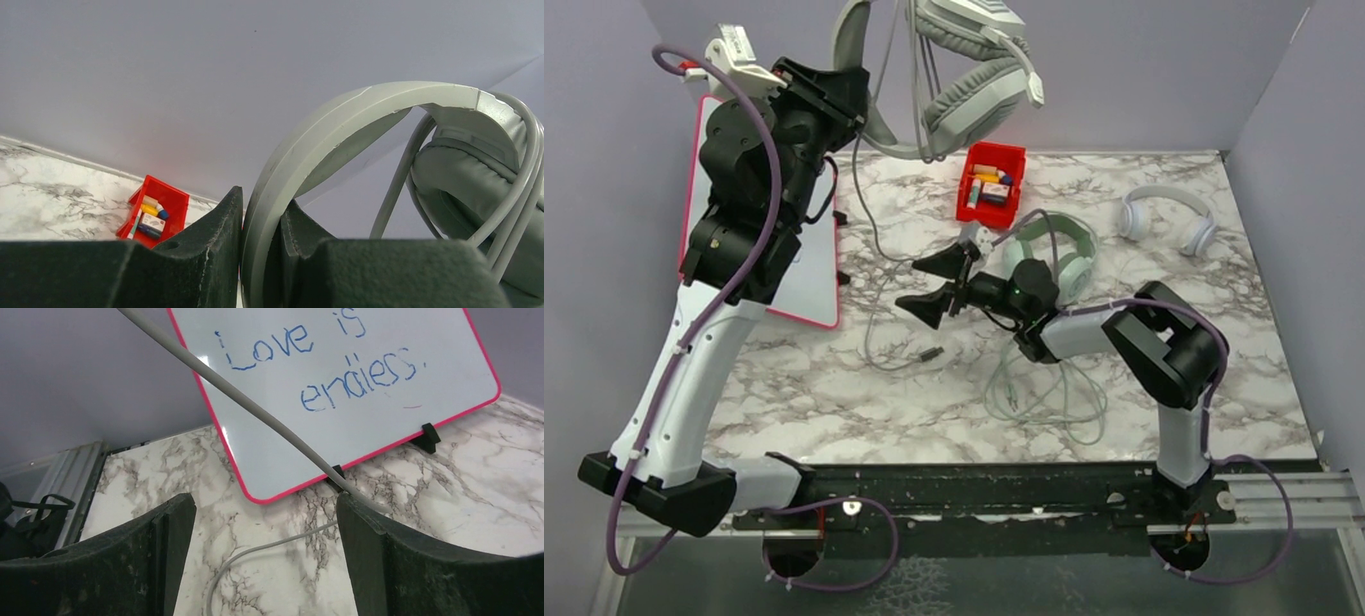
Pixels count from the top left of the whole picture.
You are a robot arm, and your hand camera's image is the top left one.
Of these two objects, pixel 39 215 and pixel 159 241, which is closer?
pixel 39 215

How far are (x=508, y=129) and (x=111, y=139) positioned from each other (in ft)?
2.278

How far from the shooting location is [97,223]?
594 mm

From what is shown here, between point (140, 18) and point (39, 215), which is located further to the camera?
point (39, 215)

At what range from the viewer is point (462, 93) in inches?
4.60

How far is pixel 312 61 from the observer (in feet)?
1.872

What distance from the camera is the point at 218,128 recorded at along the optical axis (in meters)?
0.666

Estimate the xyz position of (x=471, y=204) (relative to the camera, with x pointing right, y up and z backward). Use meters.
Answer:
(0.103, -0.025, -0.144)

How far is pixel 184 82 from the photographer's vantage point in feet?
1.814

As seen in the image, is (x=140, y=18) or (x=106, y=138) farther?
(x=106, y=138)

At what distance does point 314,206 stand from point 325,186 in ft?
0.327

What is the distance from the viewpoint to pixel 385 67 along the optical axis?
0.621 m

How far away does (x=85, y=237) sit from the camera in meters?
0.559

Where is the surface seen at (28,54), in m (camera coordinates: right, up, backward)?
(-0.409, 0.171, -0.456)

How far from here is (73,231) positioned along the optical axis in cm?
54.9

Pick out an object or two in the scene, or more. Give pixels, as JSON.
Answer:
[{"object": "clamped band", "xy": [301, 161]}]

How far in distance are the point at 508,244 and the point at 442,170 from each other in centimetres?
4.5

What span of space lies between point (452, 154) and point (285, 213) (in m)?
0.105
